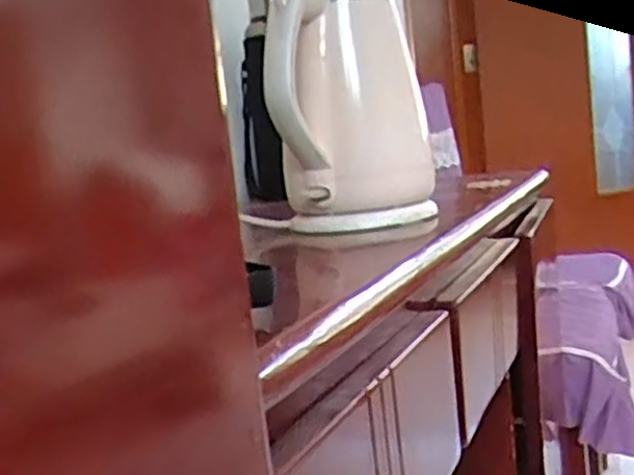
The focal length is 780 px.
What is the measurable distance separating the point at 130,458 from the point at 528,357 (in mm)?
681

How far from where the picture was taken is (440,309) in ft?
1.996

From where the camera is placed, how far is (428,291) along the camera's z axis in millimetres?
651

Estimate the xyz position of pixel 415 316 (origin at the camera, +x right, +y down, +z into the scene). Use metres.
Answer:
(0.075, 0.060, 0.589)

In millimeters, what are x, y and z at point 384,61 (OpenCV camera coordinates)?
(67, -175, 774)

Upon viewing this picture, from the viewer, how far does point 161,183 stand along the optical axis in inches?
83.12

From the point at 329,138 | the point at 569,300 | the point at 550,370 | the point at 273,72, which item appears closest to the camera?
the point at 273,72

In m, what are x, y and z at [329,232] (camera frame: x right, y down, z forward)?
(0.012, -0.005, 0.734)

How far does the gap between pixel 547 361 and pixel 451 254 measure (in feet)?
1.921

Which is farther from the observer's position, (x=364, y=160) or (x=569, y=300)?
(x=569, y=300)

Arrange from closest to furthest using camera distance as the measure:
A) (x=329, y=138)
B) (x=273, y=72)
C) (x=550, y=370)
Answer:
(x=273, y=72) < (x=329, y=138) < (x=550, y=370)

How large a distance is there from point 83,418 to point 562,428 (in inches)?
31.27

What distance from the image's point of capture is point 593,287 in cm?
151.7

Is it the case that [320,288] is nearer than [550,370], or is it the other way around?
[320,288]

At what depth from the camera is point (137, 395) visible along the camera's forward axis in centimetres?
121.9

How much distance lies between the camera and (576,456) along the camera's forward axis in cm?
130.8

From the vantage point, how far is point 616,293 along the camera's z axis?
1.573 meters

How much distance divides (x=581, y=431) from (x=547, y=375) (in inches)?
5.30

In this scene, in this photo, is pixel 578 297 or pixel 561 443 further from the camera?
pixel 578 297

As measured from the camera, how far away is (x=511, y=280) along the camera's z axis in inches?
33.71

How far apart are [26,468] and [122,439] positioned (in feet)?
0.677

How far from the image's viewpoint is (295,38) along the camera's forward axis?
0.692m

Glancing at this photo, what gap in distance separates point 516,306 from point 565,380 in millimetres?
415
